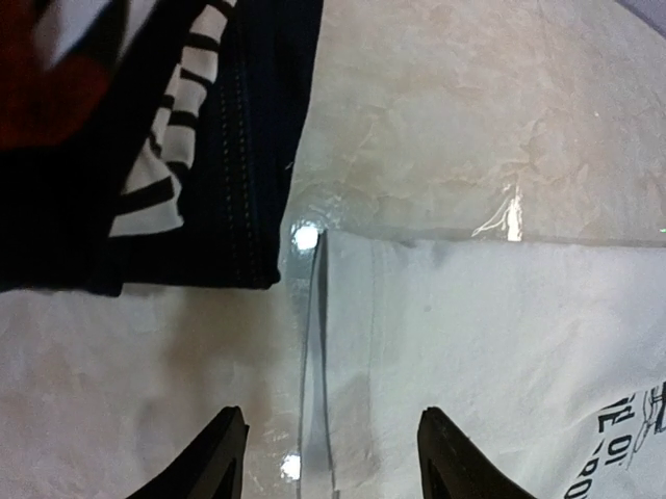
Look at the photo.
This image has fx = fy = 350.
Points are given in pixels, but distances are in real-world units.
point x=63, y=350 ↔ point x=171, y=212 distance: 11 centimetres.
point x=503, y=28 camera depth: 18 centimetres.
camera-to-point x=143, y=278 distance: 12 centimetres.
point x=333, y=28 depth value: 16 centimetres.
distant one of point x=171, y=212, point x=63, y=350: Point x=63, y=350.
